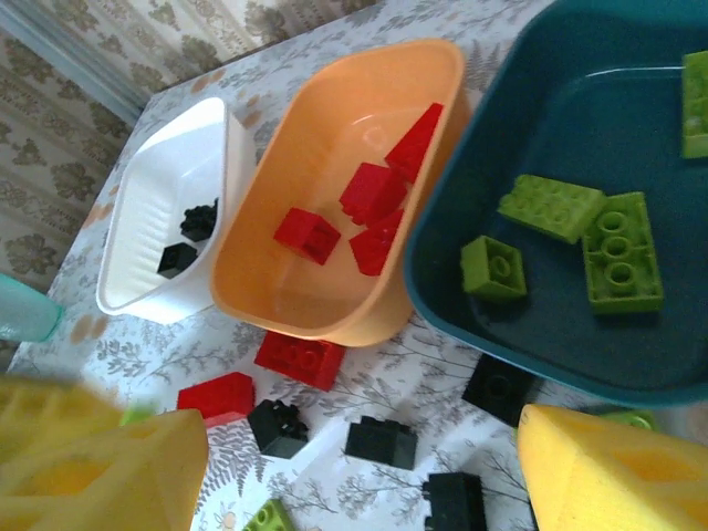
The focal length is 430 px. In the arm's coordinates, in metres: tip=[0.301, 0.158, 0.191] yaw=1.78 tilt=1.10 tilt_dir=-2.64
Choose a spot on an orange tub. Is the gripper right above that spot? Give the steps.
Orange tub: at (355, 110)
Where the gripper would land: (531, 493)
Offset right in the image ≈ -0.081 m
Offset up in the image ≈ 0.327 m
Image right, in the arm's axes = (cos(yaw), sin(yaw)) = (cos(1.78), sin(1.78)) = (-0.208, 0.978)
Image up, in the arm's axes = (-sin(yaw), cos(yaw)) = (-0.978, -0.208)
Move = offset right × image right + offset up × image up = -0.081 × (-0.208, 0.978) + 0.327 × (-0.978, -0.208) = (-0.303, -0.147) m
New position = tip + move = (0.301, 0.158) + (-0.303, -0.147) = (-0.002, 0.011) m
Distance to move = √((-0.303)² + (-0.147)²) = 0.337 m
Lined up (within 0.02 m)? 0.337 ≥ 0.02, so no
